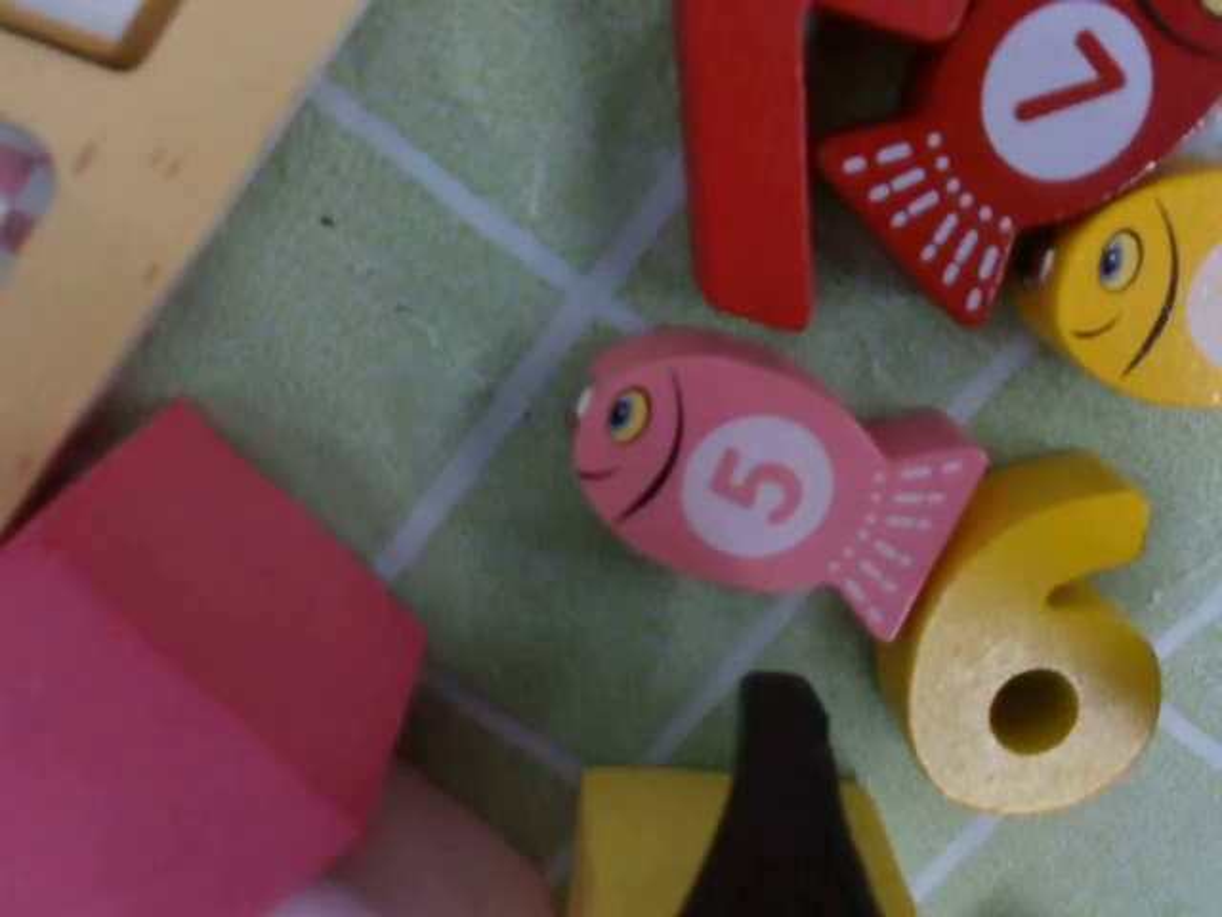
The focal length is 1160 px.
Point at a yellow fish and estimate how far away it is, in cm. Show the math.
Pixel: (1137, 287)
Edge pixels: (1120, 199), (1120, 390)
Span in pixels = 390 - 199 = 191 px
Physical span ≈ 1.8 cm
Depth = focal length × physical span / span in pixels = 1160 × 1.8 / 191 = 10.9 cm
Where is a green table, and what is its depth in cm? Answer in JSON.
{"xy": [516, 193], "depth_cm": 11.7}
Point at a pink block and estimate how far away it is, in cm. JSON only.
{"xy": [172, 671], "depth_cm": 9.3}
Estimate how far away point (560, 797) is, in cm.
13.9
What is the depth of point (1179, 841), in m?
0.147
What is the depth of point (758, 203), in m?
0.106
